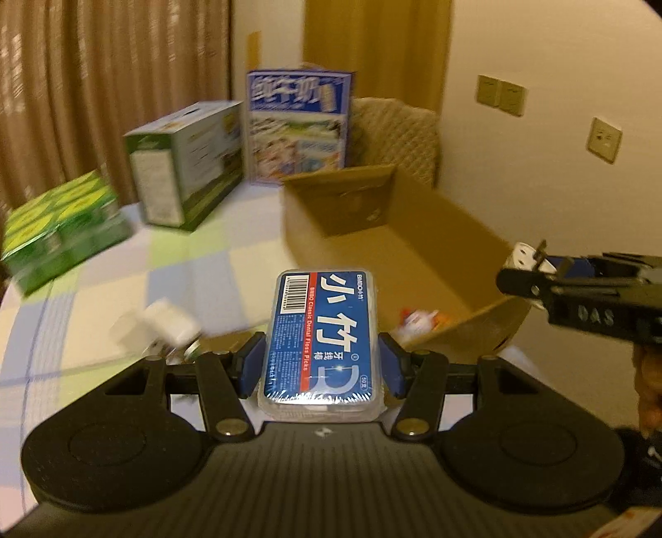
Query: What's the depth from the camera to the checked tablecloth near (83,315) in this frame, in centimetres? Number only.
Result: 37.2
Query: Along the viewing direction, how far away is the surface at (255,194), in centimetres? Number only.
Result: 69.1
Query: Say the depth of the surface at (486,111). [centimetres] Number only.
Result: 74.7
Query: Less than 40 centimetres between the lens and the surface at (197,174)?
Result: No
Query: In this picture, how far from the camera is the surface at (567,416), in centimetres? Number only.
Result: 5.0
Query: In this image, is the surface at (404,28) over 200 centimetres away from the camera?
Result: No
